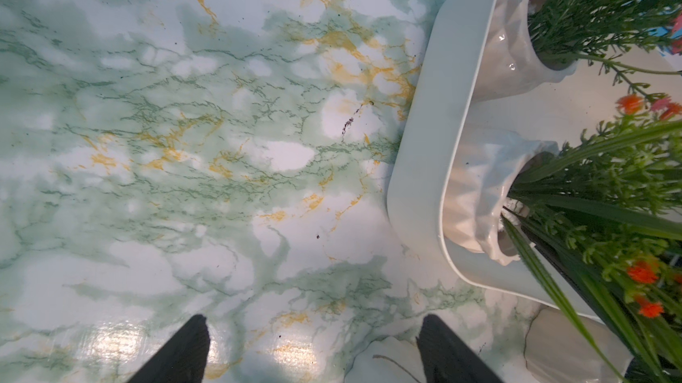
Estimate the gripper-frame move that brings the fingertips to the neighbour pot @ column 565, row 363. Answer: right 28.3 cm, down 22.3 cm, forward 11.8 cm
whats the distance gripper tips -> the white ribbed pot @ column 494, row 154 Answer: 17.7 cm
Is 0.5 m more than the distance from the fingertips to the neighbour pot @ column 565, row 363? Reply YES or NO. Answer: YES
